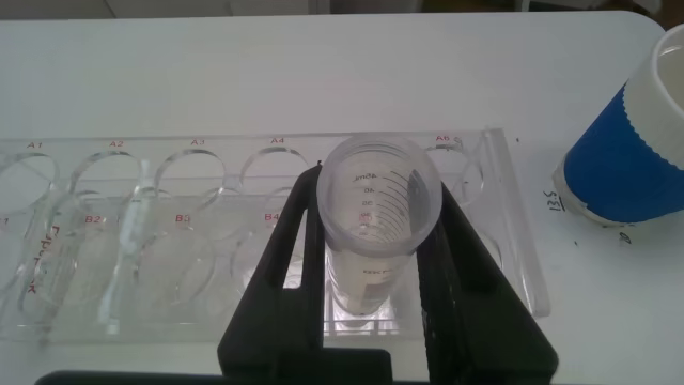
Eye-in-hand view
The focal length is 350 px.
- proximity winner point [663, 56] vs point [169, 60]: point [663, 56]
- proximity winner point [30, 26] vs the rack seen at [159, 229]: rack seen at [159, 229]
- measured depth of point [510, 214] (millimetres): 139
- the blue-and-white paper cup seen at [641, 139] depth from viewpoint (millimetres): 155
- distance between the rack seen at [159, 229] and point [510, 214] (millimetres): 143
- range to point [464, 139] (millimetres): 151
